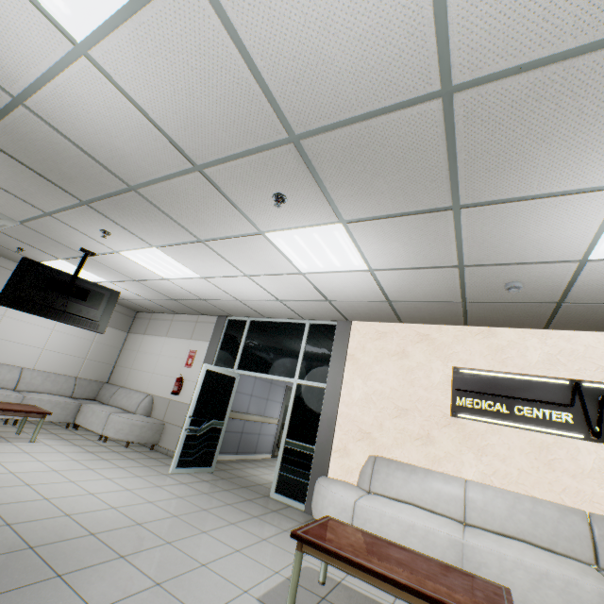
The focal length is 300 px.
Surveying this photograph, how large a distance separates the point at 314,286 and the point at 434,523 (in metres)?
3.30

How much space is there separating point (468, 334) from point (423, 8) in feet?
14.5

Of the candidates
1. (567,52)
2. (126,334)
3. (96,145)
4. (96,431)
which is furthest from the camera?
(126,334)

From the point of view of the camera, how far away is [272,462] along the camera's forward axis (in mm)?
8445

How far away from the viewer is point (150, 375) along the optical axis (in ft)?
26.2

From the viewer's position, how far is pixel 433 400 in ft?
15.3

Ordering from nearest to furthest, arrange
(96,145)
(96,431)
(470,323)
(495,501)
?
(96,145) → (495,501) → (470,323) → (96,431)

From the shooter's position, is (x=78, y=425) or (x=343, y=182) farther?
(x=78, y=425)

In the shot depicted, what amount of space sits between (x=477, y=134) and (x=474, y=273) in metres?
1.84

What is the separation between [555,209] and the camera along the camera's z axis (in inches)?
90.4

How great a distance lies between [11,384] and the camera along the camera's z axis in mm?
6684

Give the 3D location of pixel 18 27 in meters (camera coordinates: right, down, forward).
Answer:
(-1.73, -1.68, 1.85)

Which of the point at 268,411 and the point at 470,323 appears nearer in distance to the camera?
the point at 470,323

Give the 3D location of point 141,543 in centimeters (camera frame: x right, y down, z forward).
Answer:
(-155, 233, 292)

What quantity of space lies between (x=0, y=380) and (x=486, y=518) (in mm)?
9254

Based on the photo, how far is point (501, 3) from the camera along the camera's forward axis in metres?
1.31

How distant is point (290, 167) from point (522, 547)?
445 centimetres

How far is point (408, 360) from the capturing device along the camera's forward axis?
200 inches

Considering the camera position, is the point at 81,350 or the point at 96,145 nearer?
the point at 96,145

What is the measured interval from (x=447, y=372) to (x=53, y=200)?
19.7 feet

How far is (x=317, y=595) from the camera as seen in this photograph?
2.70 meters

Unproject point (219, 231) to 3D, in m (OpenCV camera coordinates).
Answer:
(-1.00, -0.85, 3.66)

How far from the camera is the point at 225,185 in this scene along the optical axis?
283cm
